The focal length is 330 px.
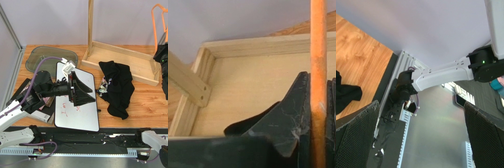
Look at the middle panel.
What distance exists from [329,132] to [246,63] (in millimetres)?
688

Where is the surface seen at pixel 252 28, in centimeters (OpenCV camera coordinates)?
(0.3, -12.8, 77.7)

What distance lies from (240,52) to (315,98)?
0.672 meters

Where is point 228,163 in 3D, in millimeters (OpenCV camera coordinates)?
(-2, 8, 35)

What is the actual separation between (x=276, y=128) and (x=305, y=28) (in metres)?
0.690

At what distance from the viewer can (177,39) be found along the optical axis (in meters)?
0.785

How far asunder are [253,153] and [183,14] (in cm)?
71.6

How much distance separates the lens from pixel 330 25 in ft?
2.394

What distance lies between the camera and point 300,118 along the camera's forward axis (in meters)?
0.097

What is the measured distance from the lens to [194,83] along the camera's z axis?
0.723 metres

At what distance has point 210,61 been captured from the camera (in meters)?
0.798

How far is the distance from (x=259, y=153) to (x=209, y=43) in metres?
0.759

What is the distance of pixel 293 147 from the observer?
7.5 centimetres

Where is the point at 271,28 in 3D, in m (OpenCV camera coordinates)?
(0.046, -0.131, 0.781)

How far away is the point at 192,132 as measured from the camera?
0.740 meters

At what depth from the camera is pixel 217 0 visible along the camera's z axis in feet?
2.294

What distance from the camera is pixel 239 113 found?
714 mm
